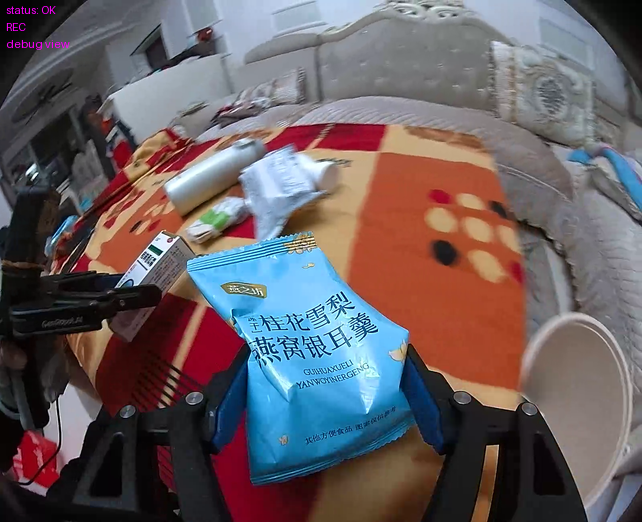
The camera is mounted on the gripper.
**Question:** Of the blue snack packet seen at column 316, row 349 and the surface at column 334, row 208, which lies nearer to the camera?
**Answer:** blue snack packet seen at column 316, row 349

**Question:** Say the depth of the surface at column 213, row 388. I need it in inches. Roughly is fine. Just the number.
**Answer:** 3

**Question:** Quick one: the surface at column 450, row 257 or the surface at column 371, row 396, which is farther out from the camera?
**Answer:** surface at column 450, row 257

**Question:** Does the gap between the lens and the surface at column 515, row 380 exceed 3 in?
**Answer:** Yes.

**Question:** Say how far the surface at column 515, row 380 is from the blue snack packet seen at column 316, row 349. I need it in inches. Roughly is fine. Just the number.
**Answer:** 6

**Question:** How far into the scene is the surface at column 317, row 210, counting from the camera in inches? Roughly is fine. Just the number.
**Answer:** 11

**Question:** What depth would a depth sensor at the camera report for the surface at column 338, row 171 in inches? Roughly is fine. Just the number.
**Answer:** 11

